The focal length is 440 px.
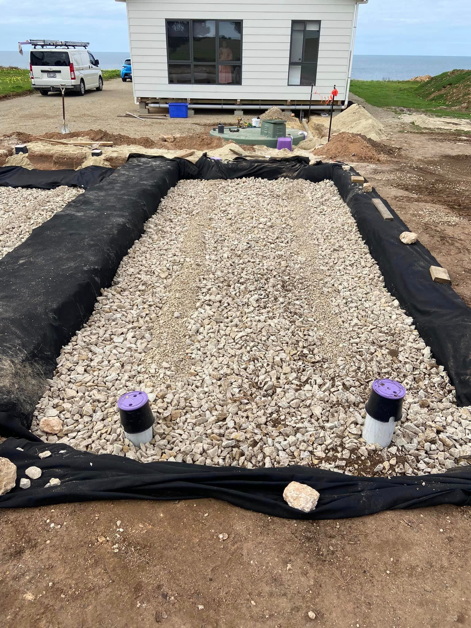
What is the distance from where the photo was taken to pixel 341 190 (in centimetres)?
740

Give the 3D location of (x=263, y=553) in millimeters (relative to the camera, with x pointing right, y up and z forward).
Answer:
(134, -1157, 2098)

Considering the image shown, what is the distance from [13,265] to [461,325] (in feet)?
13.4

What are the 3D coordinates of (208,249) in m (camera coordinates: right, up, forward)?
(-0.34, 0.80, 5.39)

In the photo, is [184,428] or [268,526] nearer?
[268,526]

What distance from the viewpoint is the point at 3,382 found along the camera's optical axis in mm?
2865

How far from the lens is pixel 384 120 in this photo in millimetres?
15023

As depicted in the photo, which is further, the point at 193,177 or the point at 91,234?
the point at 193,177

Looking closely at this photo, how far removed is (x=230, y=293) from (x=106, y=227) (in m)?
1.83

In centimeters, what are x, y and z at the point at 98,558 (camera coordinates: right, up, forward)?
(-64, -115, 204)

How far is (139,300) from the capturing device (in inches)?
169

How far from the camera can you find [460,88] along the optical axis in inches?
805

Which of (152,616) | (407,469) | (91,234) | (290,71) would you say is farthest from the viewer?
(290,71)

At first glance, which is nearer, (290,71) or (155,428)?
(155,428)

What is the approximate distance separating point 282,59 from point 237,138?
184 inches

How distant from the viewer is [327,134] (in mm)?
11852

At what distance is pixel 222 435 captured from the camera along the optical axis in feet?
9.42

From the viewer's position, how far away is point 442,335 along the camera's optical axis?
357 centimetres

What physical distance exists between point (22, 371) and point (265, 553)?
202 cm

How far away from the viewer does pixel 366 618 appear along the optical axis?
6.08ft

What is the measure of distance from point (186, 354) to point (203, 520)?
157 centimetres

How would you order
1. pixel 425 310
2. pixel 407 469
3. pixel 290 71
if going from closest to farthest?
pixel 407 469
pixel 425 310
pixel 290 71

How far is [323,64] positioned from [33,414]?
13.7 meters
